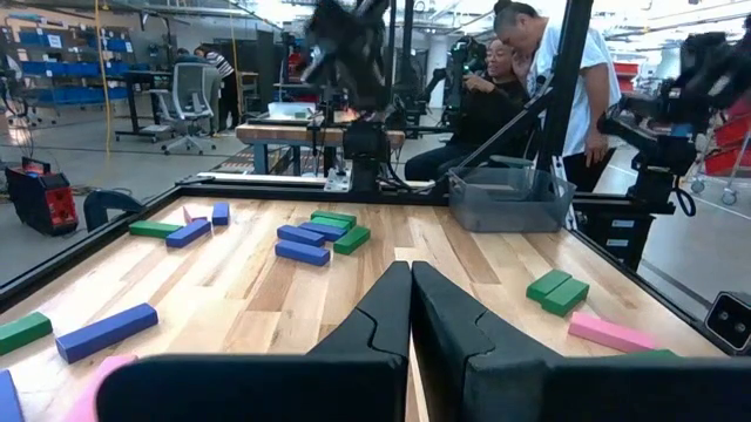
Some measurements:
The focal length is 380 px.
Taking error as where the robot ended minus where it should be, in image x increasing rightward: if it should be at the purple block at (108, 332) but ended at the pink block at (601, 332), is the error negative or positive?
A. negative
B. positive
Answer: B
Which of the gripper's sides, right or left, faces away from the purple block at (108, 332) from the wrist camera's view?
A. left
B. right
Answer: B
